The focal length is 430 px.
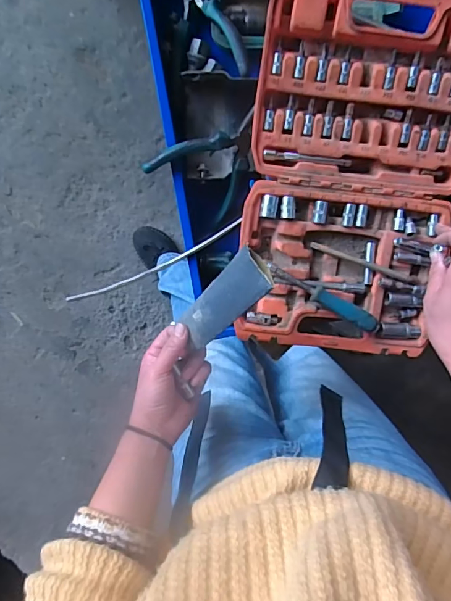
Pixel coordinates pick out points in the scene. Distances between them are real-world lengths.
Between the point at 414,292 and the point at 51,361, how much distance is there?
112.3 centimetres

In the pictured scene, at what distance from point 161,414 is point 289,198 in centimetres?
27.8

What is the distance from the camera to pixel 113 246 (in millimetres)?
1226

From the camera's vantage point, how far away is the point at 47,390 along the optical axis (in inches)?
52.65

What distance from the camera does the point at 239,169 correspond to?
0.515 m

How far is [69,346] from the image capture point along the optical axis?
51.07 inches

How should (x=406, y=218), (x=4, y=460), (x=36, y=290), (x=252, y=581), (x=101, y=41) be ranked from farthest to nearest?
(x=4, y=460)
(x=36, y=290)
(x=101, y=41)
(x=406, y=218)
(x=252, y=581)

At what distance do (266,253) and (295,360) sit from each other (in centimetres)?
39.1

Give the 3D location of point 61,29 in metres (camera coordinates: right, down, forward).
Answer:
(-0.415, -0.686, 1.084)

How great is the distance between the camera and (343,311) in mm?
497

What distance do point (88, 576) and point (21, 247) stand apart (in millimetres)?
1077

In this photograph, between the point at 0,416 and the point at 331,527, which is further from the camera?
the point at 0,416

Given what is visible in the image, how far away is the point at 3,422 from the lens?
136.2 cm

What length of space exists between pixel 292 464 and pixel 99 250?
3.183 feet

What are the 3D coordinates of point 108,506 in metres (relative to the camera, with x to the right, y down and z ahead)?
(-0.110, 0.194, 0.402)

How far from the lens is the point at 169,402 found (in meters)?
0.462

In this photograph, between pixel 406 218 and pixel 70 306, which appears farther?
pixel 70 306

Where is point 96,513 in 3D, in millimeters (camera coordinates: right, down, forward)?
(-115, 190, 381)

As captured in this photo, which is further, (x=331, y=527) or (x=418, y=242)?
(x=418, y=242)

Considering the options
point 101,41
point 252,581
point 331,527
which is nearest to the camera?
point 252,581

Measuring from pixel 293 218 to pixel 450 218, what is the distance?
178mm

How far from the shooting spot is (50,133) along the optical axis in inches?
45.48

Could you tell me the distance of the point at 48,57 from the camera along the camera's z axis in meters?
1.102
